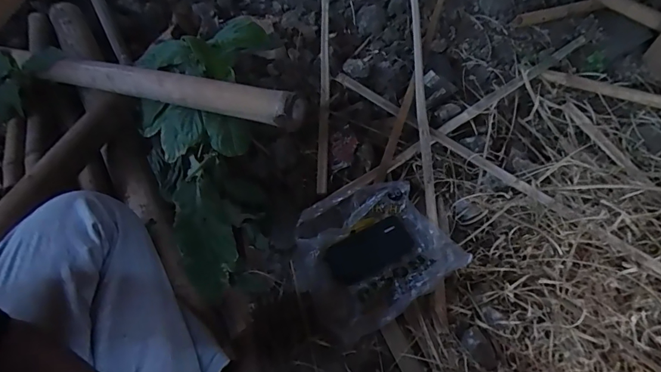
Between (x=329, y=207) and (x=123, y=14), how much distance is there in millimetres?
802

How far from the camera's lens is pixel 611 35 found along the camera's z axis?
117.0 cm

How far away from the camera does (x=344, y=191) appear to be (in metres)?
0.846

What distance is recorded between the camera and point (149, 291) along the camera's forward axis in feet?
1.674

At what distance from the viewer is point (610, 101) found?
3.463 ft

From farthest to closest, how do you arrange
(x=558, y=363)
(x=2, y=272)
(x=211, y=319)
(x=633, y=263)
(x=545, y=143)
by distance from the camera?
(x=545, y=143)
(x=633, y=263)
(x=558, y=363)
(x=211, y=319)
(x=2, y=272)

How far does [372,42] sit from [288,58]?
0.237 meters

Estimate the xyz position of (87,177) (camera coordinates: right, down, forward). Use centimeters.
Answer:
(-44.2, -1.6, 74.0)

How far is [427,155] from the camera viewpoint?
0.910m

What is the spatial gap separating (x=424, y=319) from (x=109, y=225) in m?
0.518

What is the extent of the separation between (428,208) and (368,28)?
0.582m

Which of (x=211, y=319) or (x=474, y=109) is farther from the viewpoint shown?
(x=474, y=109)

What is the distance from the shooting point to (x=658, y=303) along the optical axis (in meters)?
0.708

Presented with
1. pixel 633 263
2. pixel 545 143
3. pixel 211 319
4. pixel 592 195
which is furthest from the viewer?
pixel 545 143

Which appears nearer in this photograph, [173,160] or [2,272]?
[2,272]

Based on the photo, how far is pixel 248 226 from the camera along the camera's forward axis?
2.459 feet

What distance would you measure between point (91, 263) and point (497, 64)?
1.056 metres

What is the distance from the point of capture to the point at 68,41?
3.095 ft

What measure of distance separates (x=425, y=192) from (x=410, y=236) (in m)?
0.110

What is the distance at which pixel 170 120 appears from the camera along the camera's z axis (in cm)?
72.7

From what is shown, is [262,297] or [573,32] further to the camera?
[573,32]

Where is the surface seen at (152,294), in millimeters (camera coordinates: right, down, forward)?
(-224, 137, 512)

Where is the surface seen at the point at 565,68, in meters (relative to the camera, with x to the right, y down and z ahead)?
(0.637, -0.318, 1.110)
